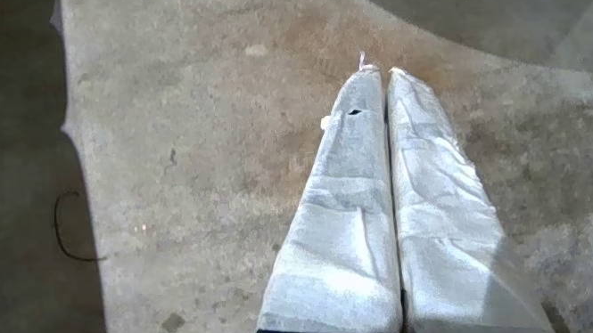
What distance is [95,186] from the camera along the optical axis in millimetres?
702

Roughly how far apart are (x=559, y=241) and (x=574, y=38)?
0.912ft

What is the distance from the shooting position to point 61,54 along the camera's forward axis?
75.2 centimetres

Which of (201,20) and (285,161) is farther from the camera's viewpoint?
(201,20)

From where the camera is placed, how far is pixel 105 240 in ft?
2.248

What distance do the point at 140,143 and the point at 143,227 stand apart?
0.103 m

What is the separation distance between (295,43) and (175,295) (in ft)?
1.125

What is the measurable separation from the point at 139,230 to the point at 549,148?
50.7 centimetres

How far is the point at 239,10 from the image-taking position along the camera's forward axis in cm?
76.4

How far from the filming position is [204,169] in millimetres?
706

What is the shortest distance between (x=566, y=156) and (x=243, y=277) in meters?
0.420

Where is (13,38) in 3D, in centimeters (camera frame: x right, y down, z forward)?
(-36.8, -16.8, 76.0)

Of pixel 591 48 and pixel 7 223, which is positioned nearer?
pixel 7 223

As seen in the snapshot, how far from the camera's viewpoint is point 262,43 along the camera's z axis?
2.461 feet

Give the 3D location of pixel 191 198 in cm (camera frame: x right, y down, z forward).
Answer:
(-12.3, 3.7, 69.6)

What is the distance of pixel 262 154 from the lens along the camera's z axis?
71.0 centimetres

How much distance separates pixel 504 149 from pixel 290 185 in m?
0.269

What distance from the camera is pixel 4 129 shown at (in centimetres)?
72.4

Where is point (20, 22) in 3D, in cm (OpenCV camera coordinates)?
(-36.3, -19.1, 76.7)

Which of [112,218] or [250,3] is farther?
[250,3]

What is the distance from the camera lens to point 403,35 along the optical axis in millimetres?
750
